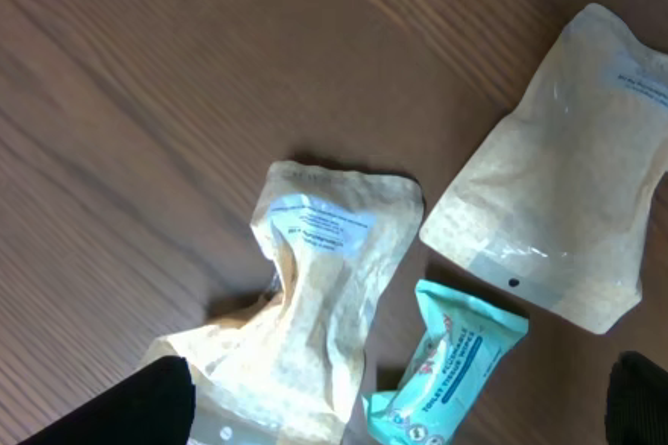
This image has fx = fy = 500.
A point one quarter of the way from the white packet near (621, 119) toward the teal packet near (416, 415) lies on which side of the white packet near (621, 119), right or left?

left

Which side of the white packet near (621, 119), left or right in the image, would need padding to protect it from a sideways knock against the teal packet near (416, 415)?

left

